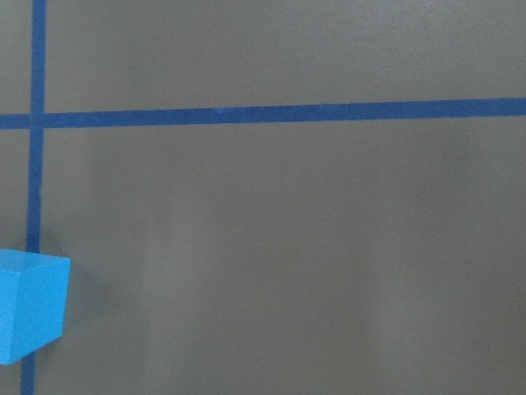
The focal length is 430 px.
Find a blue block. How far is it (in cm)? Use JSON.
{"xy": [11, 290], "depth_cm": 22.6}
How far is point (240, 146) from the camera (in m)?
0.26
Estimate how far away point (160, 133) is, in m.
0.27
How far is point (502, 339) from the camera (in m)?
0.23
